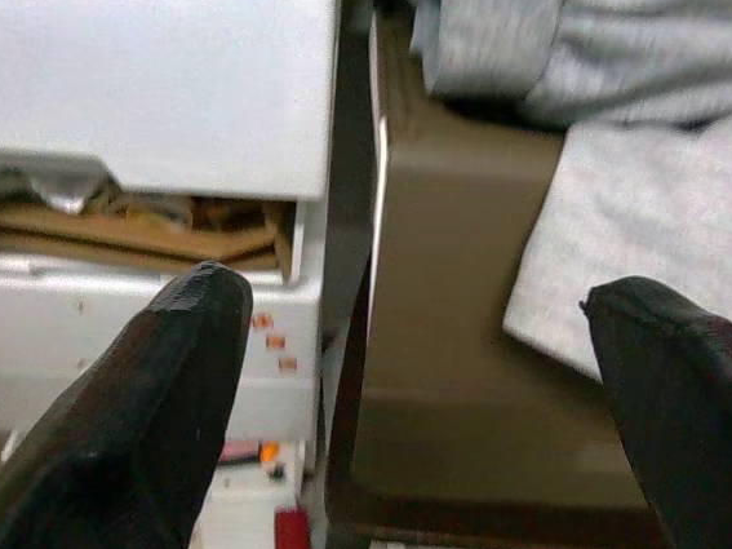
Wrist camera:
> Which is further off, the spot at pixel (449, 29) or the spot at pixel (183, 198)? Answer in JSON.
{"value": "spot at pixel (183, 198)"}
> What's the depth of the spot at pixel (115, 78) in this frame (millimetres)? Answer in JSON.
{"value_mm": 313}
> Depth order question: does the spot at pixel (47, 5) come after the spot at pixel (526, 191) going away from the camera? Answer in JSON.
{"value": true}
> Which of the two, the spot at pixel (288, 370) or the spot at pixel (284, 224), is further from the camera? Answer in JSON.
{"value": "spot at pixel (288, 370)"}
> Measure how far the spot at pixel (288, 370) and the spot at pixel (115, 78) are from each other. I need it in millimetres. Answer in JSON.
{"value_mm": 356}
